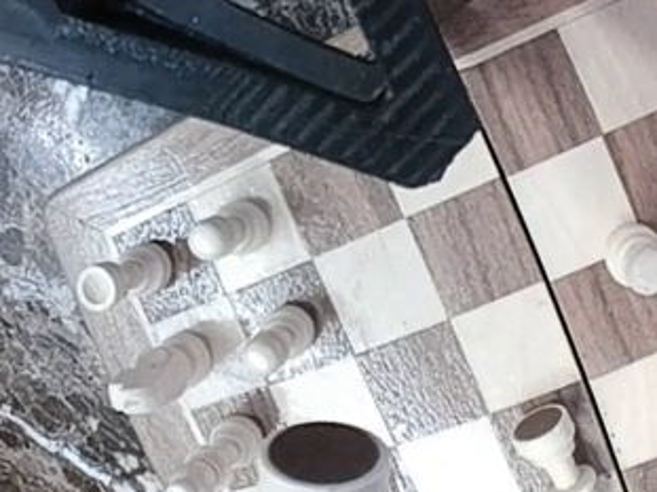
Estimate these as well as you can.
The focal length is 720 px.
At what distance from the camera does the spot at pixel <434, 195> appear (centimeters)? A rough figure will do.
The spot at pixel <434, 195> sits about 19cm away.
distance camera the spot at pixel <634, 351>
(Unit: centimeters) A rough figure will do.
Looks like 19cm.
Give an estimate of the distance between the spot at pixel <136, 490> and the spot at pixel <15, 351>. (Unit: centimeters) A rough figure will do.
Roughly 7cm.
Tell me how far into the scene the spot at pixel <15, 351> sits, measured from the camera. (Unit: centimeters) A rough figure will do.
28cm or so.
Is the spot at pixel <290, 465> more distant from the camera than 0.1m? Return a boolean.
False
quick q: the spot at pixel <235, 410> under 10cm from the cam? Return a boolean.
False
